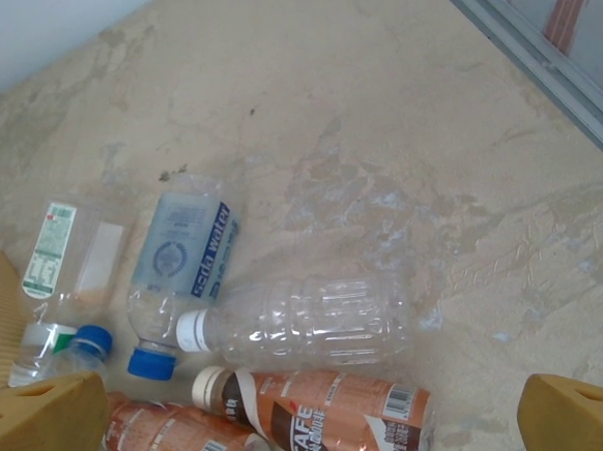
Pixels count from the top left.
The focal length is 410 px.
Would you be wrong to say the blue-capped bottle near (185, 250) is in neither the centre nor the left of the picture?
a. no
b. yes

b

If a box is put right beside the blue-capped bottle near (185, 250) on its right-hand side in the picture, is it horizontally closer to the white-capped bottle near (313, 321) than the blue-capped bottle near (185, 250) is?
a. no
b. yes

b

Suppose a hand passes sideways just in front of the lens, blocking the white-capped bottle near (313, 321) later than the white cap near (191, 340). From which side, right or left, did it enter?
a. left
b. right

a

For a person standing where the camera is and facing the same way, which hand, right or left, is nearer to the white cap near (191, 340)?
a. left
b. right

a

